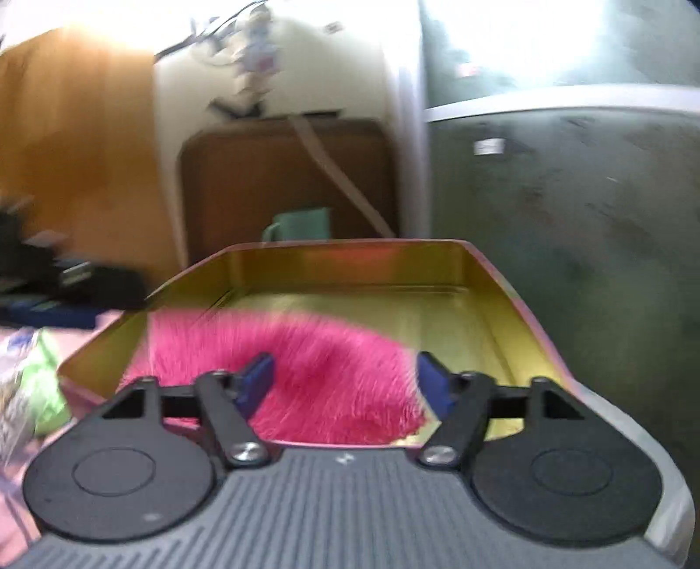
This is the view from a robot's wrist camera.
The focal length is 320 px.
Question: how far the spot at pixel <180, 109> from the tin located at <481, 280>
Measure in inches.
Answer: approx. 19.1 inches

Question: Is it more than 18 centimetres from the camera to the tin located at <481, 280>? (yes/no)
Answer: yes

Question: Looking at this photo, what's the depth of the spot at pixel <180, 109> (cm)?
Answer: approx. 41.5 centimetres

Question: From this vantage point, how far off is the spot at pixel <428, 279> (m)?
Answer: approx. 0.391 metres

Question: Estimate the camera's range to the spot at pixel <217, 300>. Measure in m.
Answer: approx. 0.379 metres

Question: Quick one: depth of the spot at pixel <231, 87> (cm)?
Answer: approx. 43.3 centimetres

